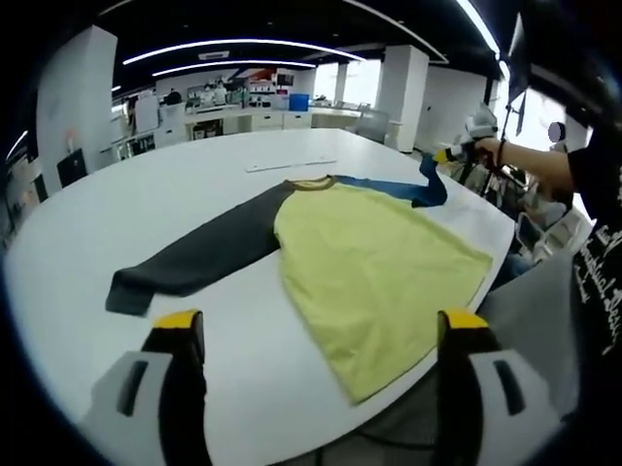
Operator: How far back from the lens is pixel x=404, y=109? A rough figure will do.
Robot: 11 feet
Operator: How far back from the lens is pixel x=299, y=126? A rough figure will do.
Robot: 8 feet
Operator: How far back from the lens is pixel x=461, y=126? A rough figure will do.
Robot: 11 feet
Operator: How far back from the lens is pixel x=468, y=110? A rough figure will do.
Robot: 10 feet
Operator: How far back from the lens is pixel x=409, y=267? A rough figure will do.
Robot: 1 foot
Operator: Distance of pixel x=461, y=126 relative to pixel x=409, y=267? A rough figure will do.
Robot: 16 feet
Operator: is the camera less than 1 foot away from pixel x=236, y=308
Robot: yes
